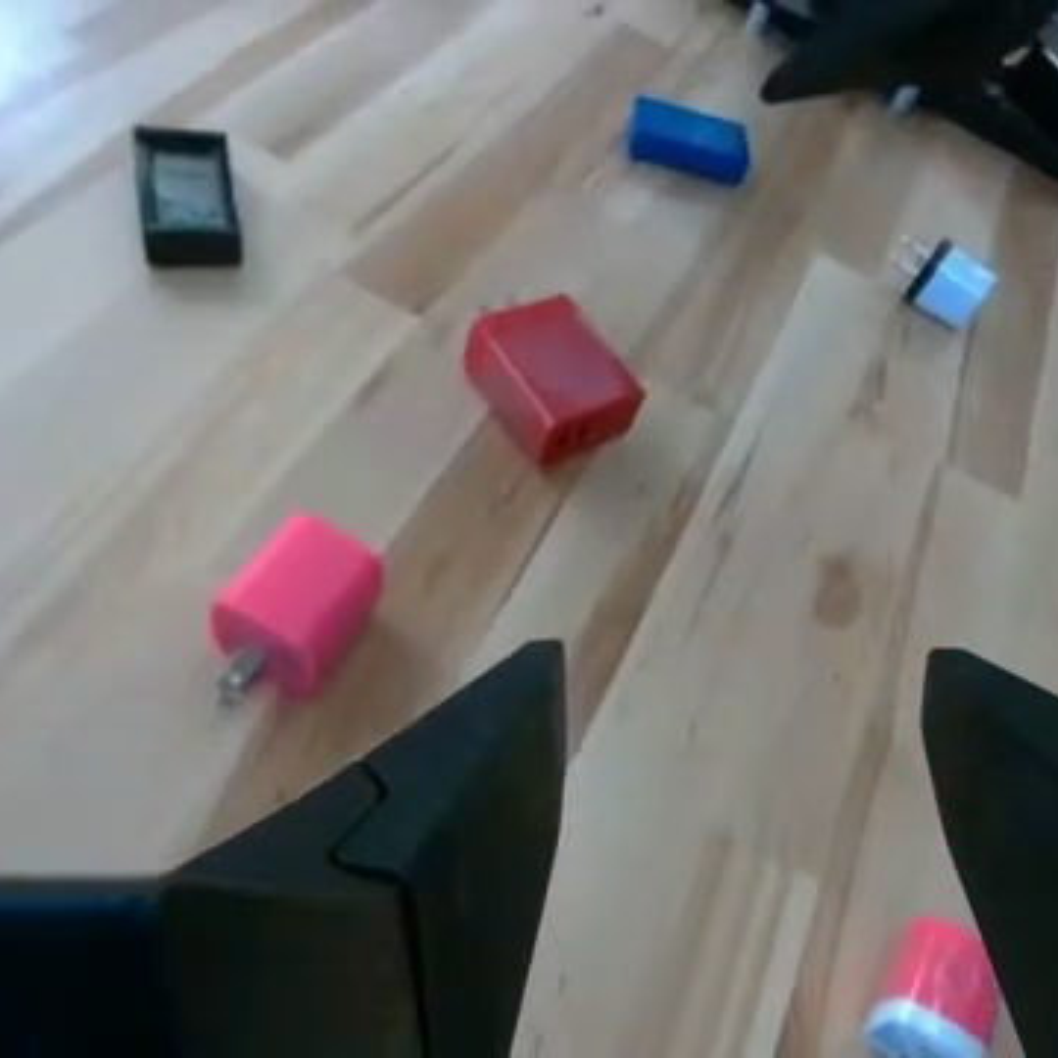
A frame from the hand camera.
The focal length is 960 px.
Suppose a laser rangefinder on the camera measures both. Which reflection returns later, the small blue block at <689, 142> or the pink charger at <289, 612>?
a) the pink charger
b) the small blue block
b) the small blue block
Placing cropped thumbnails of the small blue block at <689, 142> and the pink charger side by side in their original left-to-right order, which would be at the left end, the small blue block at <689, 142> or the pink charger?
a) the pink charger
b) the small blue block
a) the pink charger
A crop window starts centred on the image; to bring it closer to the pink charger, should it slide right or left?
a) left
b) right
a) left
